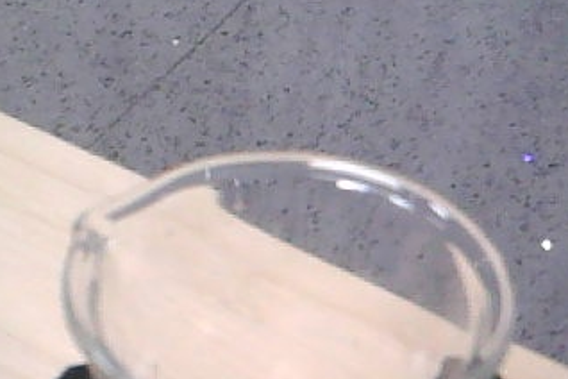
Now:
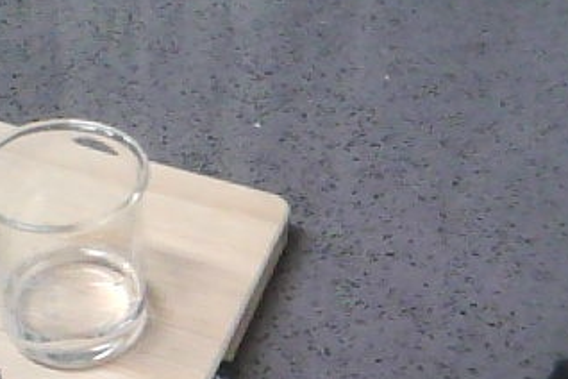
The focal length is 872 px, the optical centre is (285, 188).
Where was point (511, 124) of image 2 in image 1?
out of view
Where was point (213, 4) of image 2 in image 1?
[479, 56]
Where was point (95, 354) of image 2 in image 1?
out of view
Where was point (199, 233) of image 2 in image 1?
out of view
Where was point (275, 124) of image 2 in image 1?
out of view
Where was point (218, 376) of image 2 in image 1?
out of view
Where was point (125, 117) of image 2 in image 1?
hidden
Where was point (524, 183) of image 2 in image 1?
out of view
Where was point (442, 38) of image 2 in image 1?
out of view
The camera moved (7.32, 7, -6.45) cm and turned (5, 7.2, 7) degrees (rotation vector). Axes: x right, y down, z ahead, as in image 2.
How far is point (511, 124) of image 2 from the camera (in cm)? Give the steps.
Match in image 1: out of view, so can't triangulate
Depth ≈ 42.2 cm
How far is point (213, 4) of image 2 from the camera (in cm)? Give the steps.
Match in image 1: (479, 56)
Lens distortion: small
With the camera's turn undone = (479, 56) rotated by (-5, -7.2, -7) degrees = (353, 119)
Parallax in x = 353 − 213 = 140 px
Pixels from centre = 353 − 285 = 68 px
Depth = (focal length × move right − pixels from centre × move ahead) ÷ parallax = (872 × 7.32 − 68 × (-6.45)) ÷ 140 = (6383.04 − (-438.6)) ÷ 140 = 6821.64 ÷ 140 = 48.7 cm
